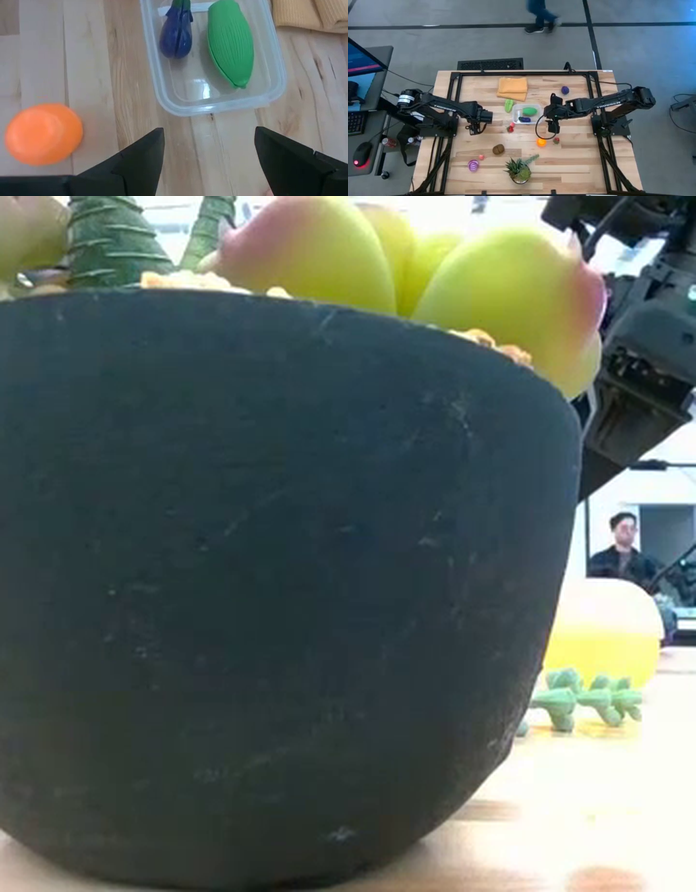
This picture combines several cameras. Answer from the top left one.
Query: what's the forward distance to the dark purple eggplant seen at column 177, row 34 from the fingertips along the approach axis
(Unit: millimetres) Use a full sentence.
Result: Ignoring sideways offset, the dark purple eggplant seen at column 177, row 34 is ahead of the fingertips along the tool axis by 106 millimetres.
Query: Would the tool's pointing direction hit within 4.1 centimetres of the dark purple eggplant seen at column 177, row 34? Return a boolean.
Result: False
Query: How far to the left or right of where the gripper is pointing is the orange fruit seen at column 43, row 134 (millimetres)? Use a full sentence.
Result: I need to move sideways to line up with the orange fruit seen at column 43, row 134, and the move is 126 millimetres to the left.
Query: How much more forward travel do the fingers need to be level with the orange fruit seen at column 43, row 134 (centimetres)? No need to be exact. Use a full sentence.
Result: The orange fruit seen at column 43, row 134 lies ahead of the gripper tips, along the gripper axis, by 3 centimetres.
